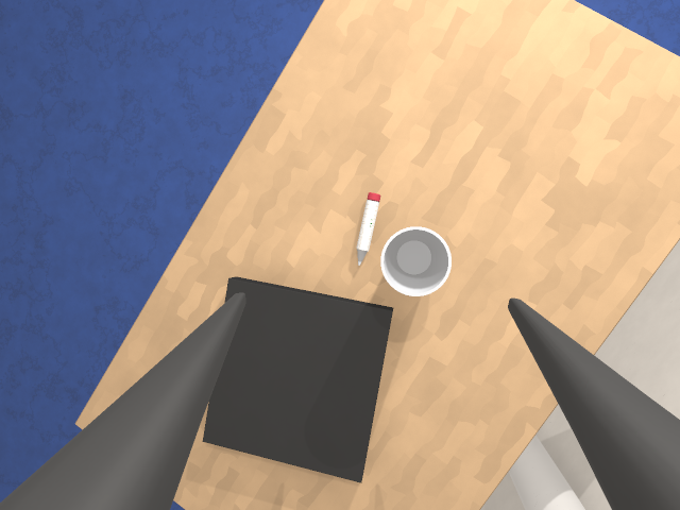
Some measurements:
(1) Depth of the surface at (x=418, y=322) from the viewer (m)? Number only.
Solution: 0.532
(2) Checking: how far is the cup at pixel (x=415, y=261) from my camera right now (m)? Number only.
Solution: 0.527
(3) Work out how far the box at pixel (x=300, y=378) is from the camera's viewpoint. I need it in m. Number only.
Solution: 0.530
